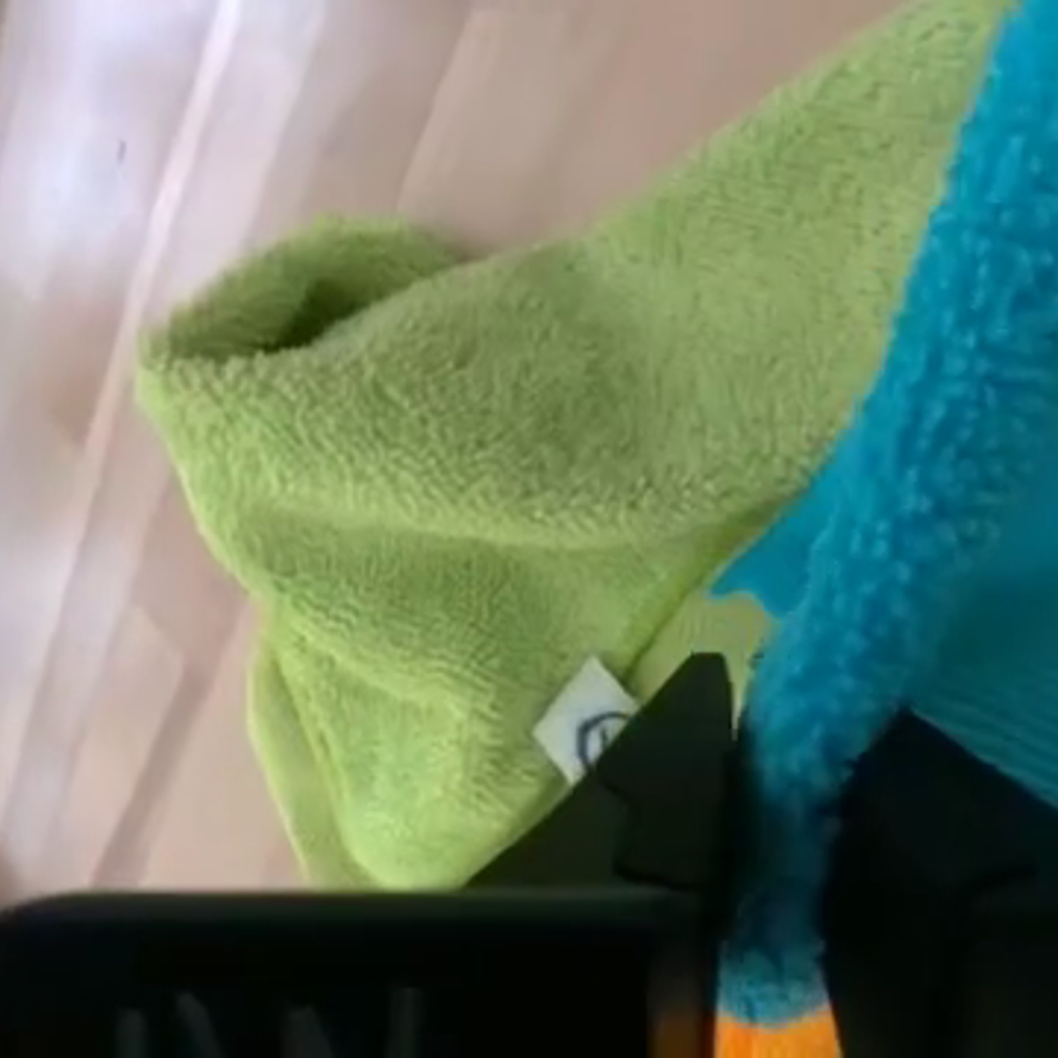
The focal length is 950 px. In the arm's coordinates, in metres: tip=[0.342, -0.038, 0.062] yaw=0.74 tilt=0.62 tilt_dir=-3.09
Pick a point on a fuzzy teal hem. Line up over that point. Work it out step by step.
Fuzzy teal hem: at (886, 615)
Where the gripper would land: (903, 652)
Error right in the image ≈ 0.024 m
Error up in the image ≈ 0.012 m
Image right, in the arm's axes = (cos(yaw), sin(yaw)) = (cos(0.74), sin(0.74)) = (0.738, 0.674)
Image up, in the arm's axes = (-sin(yaw), cos(yaw)) = (-0.674, 0.738)
Move = error right × image right + error up × image up = 0.024 × (0.738, 0.674) + 0.012 × (-0.674, 0.738) = (0.010, 0.025) m
New position = tip + move = (0.342, -0.038) + (0.010, 0.025) = (0.352, -0.013) m
Length of the move = √(0.010² + 0.025²) = 0.027 m
Already lined up (within 0.02 m)? 0.027 ≥ 0.02, so no
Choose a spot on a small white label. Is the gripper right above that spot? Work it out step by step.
Small white label: at (583, 721)
Where the gripper would land: (903, 652)
Error right in the image ≈ -0.055 m
Error up in the image ≈ -0.013 m
Image right, in the arm's axes = (cos(yaw), sin(yaw)) = (cos(0.74), sin(0.74)) = (0.738, 0.674)
Image up, in the arm's axes = (-sin(yaw), cos(yaw)) = (-0.674, 0.738)
Move = error right × image right + error up × image up = -0.055 × (0.738, 0.674) + (-0.013) × (-0.674, 0.738) = (-0.032, -0.047) m
New position = tip + move = (0.342, -0.038) + (-0.032, -0.047) = (0.310, -0.085) m
Length of the move = √((-0.032)² + (-0.047)²) = 0.057 m
Lined up (within 0.02 m)? 0.057 ≥ 0.02, so no
